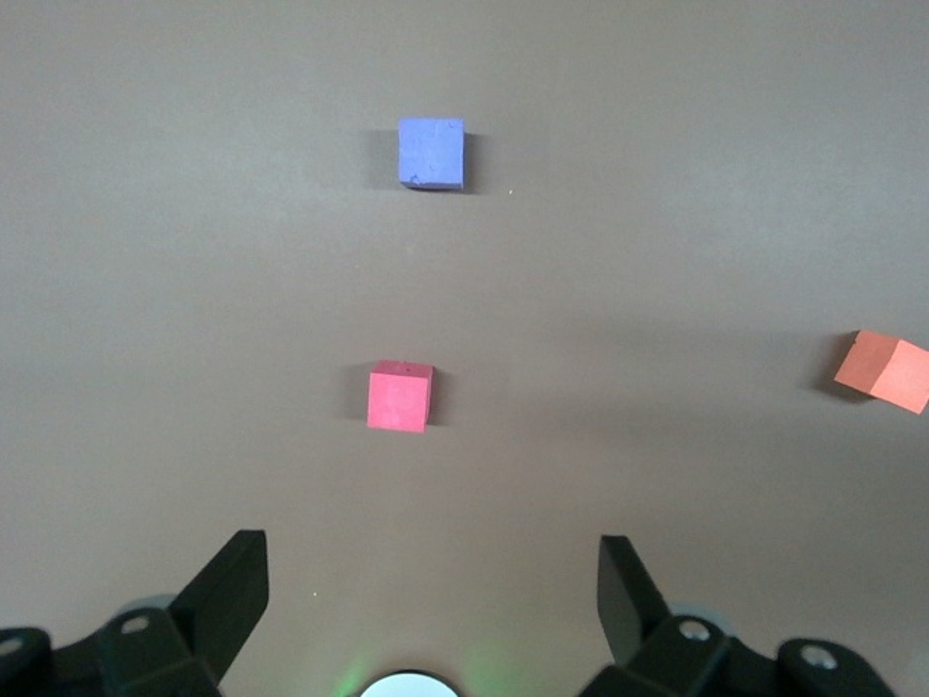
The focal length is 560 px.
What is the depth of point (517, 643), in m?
0.706
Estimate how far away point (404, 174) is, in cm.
53.7
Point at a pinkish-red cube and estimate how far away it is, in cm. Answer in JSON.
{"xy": [398, 395], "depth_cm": 58.3}
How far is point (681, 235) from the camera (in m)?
0.604
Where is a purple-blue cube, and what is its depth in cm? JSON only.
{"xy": [431, 154], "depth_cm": 53.4}
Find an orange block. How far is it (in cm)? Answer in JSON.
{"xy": [884, 371], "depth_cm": 56.8}
